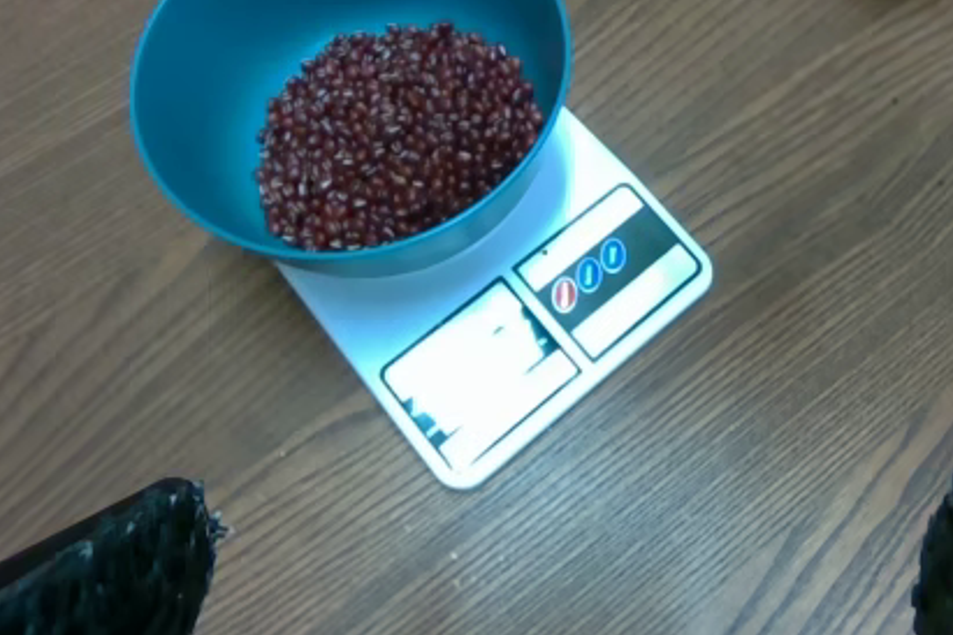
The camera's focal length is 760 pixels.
<question>Tell me how far the end effector's fingertips are from the blue bowl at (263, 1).</question>
<answer>About 31.0 centimeters.</answer>
<question>Tell me how far the end effector's fingertips are from the white scale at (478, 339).</question>
<answer>About 23.4 centimeters.</answer>
